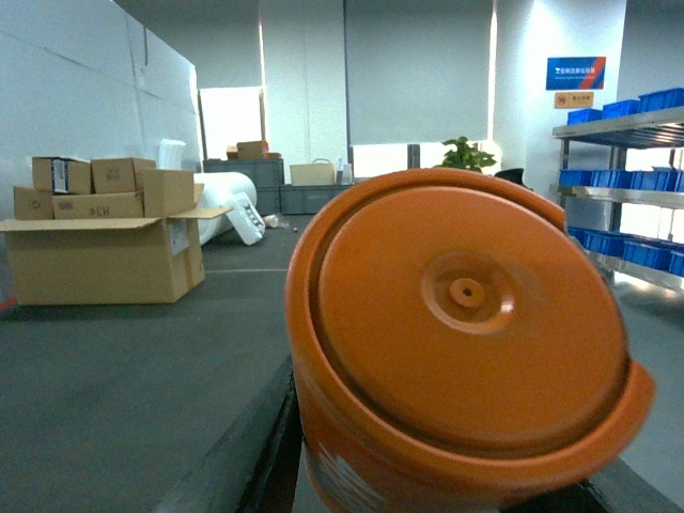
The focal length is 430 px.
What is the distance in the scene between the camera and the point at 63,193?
3.953ft

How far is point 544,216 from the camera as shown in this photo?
69 mm

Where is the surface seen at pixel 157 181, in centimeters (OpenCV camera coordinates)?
(-52.5, -23.2, 117.0)

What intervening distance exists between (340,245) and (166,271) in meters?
1.25

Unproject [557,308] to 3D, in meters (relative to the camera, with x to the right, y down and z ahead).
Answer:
(0.031, 0.006, 0.065)

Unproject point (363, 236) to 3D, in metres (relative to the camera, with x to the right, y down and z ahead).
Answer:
(0.002, -0.004, 0.065)

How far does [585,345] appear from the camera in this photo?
64 mm

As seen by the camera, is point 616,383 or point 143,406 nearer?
point 616,383

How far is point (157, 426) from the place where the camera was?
0.66 metres

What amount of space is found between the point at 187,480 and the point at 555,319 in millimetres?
60

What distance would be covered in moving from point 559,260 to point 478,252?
1.3 centimetres

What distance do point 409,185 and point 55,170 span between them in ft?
4.59

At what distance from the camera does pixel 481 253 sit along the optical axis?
0.07 metres

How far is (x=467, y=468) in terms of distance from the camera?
0.202 ft

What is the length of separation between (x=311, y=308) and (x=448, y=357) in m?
0.02

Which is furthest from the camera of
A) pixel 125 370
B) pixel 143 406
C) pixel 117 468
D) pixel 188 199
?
pixel 188 199

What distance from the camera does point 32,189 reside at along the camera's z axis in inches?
46.99

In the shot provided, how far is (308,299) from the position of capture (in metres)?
0.06

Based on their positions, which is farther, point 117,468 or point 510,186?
point 117,468

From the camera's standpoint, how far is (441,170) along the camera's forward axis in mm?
70

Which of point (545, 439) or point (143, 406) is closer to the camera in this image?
point (545, 439)

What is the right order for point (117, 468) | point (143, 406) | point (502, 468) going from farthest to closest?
point (143, 406), point (117, 468), point (502, 468)
